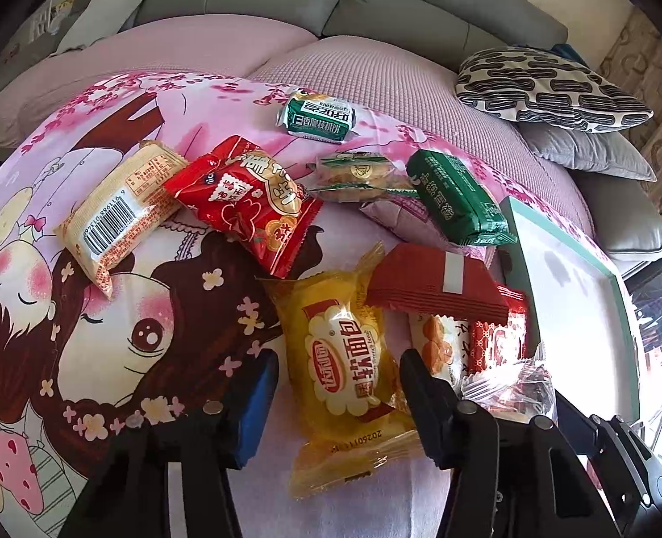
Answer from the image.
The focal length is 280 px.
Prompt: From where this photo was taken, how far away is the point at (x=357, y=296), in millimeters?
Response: 110 millimeters

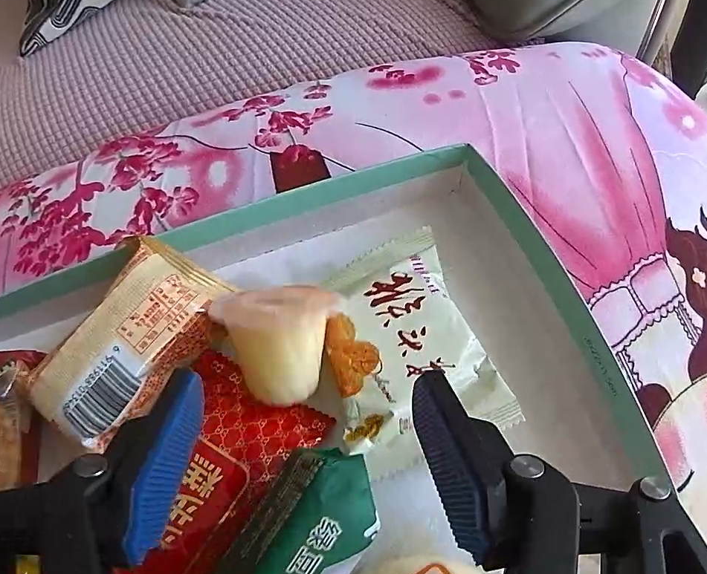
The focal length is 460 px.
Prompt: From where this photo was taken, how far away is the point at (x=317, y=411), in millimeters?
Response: 172 millimeters

